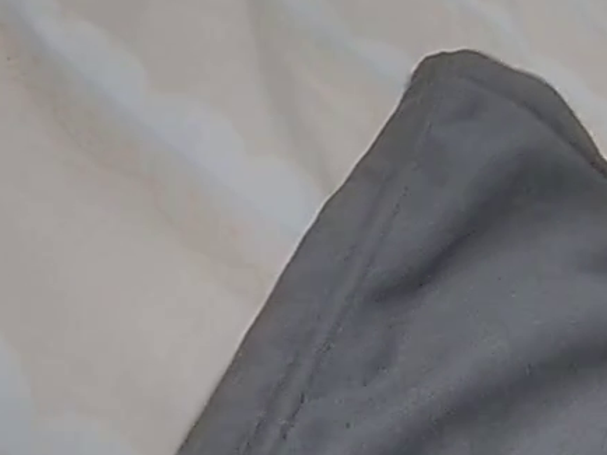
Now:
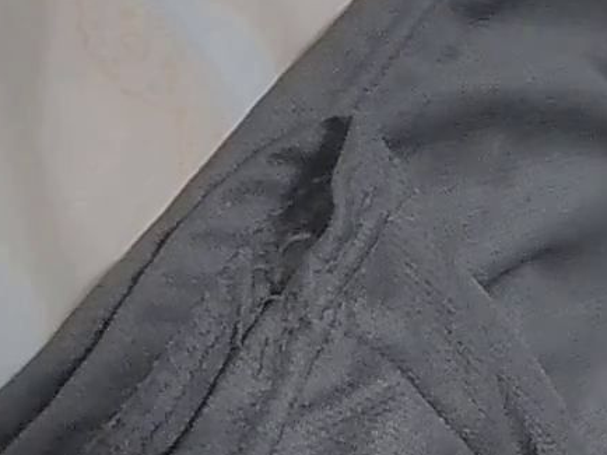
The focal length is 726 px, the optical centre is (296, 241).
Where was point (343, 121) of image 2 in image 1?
out of view
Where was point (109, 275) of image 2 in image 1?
out of view
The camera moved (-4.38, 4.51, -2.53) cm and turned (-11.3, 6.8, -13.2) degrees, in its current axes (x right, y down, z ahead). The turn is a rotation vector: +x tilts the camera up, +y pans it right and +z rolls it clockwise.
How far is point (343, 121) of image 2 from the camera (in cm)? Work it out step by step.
Same point in image 1: out of view, so can't triangulate
Estimated depth ≈ 15.4 cm
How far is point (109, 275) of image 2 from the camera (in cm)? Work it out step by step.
Same point in image 1: out of view, so can't triangulate
Estimated depth ≈ 11.9 cm
